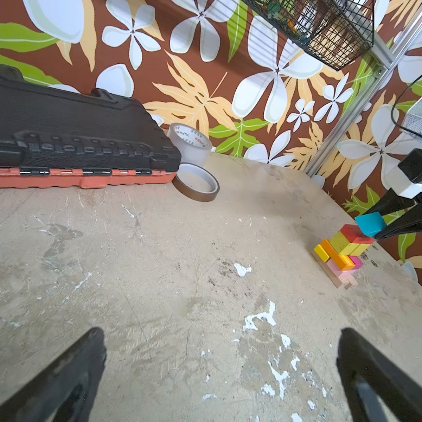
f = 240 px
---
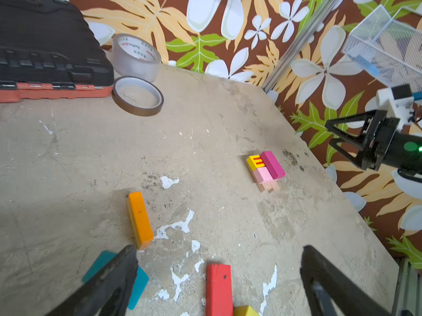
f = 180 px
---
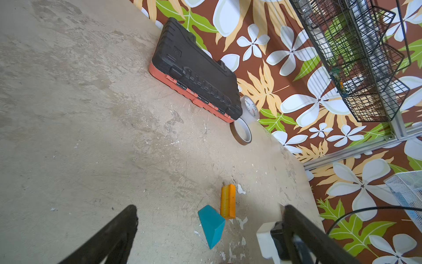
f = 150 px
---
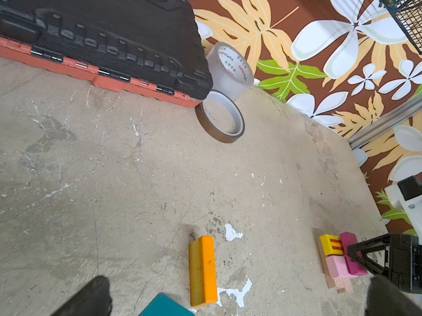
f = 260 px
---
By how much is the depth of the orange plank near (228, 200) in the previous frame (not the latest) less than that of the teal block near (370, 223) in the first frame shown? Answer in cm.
7.6 cm.
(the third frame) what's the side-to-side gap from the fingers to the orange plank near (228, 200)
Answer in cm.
Right by 3.8 cm.
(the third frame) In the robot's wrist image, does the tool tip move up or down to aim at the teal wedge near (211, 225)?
Down.
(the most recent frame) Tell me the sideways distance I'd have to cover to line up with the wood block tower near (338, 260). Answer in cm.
Right by 16.0 cm.
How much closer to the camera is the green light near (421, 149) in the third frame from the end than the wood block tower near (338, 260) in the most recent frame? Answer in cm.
13.0 cm.
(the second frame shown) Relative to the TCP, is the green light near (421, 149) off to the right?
Yes.
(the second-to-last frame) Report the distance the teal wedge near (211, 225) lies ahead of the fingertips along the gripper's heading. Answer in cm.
Approx. 9.0 cm.
